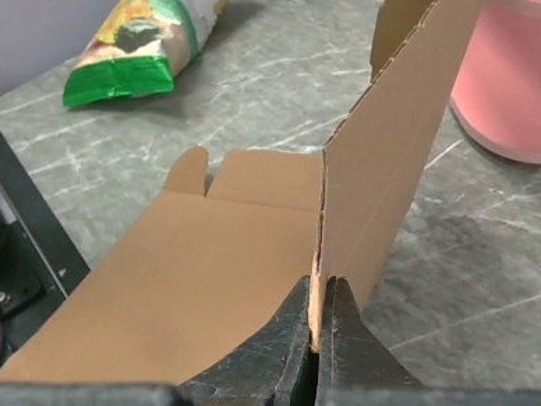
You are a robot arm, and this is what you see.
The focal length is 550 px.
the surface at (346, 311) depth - 11.3 centimetres.
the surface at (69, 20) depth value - 83.8 centimetres.
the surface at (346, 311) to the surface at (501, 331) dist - 39.3 centimetres.
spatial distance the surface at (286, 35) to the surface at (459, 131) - 29.3 centimetres.
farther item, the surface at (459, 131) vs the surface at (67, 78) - The surface at (67, 78).
